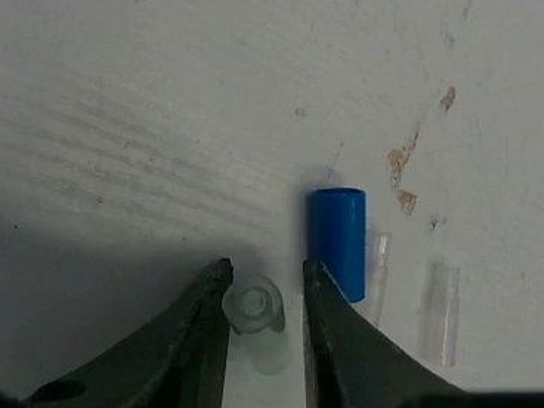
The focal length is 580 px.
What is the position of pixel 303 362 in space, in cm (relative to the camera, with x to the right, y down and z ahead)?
(0.9, 4.6, 17.1)

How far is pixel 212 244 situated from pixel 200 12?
59 millimetres

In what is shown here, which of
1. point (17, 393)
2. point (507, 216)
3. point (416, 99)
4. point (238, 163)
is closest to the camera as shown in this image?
point (17, 393)

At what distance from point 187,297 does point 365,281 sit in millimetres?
78

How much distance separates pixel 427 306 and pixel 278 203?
70mm

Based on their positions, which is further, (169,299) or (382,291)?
(382,291)

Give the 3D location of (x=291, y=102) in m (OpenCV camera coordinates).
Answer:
(0.006, -0.028, 0.160)

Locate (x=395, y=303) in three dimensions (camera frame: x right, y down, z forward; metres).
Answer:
(0.040, 0.032, 0.187)

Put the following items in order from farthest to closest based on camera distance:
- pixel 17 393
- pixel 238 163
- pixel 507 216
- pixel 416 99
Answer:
pixel 507 216, pixel 416 99, pixel 238 163, pixel 17 393

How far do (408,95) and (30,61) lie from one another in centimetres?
11.1

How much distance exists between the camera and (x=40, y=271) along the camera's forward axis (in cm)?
13.2

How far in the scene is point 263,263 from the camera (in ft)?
0.53

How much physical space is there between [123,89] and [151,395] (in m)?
0.08

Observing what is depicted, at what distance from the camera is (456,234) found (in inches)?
7.79

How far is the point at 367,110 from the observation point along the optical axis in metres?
0.17

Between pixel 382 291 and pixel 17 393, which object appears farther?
pixel 382 291

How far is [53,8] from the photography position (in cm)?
12.7

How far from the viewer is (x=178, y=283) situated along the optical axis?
0.488 ft

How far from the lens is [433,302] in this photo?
0.643ft

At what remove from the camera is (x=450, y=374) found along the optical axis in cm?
20.3

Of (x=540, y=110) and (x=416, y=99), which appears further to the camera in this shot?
(x=540, y=110)

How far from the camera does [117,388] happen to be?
76 mm

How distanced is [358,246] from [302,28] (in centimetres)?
6.3
